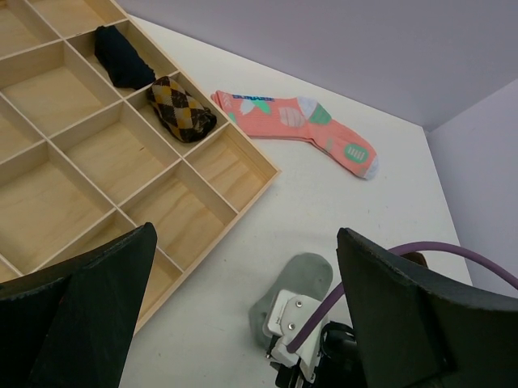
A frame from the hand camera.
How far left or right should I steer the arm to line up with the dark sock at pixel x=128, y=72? left by 185 mm
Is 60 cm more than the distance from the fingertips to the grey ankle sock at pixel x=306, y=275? yes
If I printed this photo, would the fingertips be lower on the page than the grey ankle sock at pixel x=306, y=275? no
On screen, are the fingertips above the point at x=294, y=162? no
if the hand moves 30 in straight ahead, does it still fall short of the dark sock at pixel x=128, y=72 no
